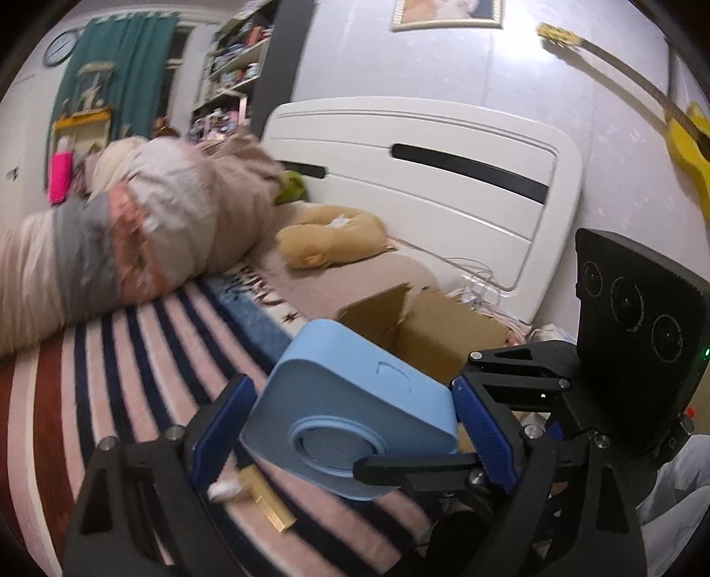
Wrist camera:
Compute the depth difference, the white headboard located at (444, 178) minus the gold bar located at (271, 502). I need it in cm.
50.7 cm.
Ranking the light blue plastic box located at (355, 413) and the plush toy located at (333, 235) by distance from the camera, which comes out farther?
The plush toy.
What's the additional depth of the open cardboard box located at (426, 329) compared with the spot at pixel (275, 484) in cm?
12.8 cm.
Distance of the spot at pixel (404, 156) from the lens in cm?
79.9 cm.
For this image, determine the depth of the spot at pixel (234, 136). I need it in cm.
59.2 cm.
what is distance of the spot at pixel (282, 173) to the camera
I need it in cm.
72.8 cm.
